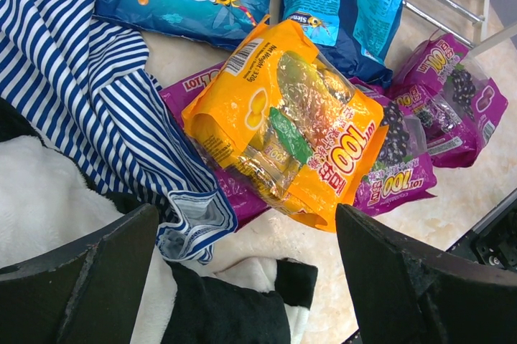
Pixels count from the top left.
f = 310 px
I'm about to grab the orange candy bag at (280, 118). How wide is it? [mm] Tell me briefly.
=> About 159 mm.
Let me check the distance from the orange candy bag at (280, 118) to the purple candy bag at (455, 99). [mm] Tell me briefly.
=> Estimated: 290 mm.
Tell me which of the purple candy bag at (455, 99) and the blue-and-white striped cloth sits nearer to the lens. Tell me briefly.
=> It looks like the blue-and-white striped cloth is nearer.
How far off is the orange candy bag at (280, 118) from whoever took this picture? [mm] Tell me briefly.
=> It's 266 mm away.
